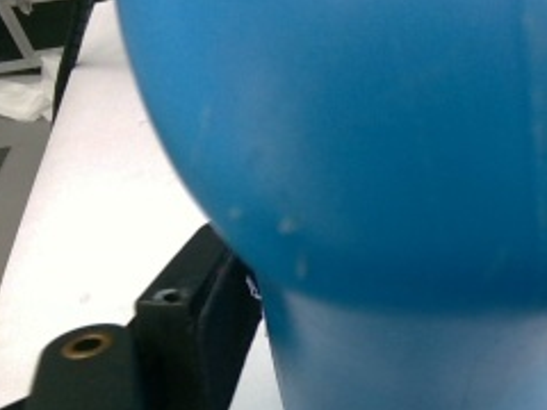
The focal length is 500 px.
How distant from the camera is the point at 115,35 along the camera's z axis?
0.47 meters

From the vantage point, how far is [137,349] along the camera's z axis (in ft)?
0.23

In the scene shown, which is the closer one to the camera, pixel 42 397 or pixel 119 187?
pixel 42 397

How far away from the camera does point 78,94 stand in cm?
38.9

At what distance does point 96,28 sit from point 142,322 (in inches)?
18.76

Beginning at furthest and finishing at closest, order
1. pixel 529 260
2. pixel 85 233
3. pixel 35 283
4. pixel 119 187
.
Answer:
pixel 119 187 → pixel 85 233 → pixel 35 283 → pixel 529 260

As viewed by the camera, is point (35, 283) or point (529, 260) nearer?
point (529, 260)

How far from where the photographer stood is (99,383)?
0.06 m

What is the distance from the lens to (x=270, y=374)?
0.18 meters

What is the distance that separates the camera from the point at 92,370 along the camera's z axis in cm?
6.4

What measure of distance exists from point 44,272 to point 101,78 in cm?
20.2

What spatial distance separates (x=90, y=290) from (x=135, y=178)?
0.261 ft

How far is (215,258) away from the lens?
8.5 cm

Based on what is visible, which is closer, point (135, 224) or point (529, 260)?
point (529, 260)

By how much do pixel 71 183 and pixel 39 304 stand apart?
0.09m

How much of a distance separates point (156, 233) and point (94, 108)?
0.15 meters

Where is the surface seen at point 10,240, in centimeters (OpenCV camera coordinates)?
(-64.9, 9.1, 136.1)

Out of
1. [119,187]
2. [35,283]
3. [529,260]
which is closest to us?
[529,260]

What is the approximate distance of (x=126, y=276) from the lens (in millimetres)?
235

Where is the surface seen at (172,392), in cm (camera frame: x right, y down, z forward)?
(-1.4, 2.7, 7.3)

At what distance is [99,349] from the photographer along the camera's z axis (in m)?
0.07

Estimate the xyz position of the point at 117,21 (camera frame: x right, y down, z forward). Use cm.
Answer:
(-14.3, -17.3, 50.0)
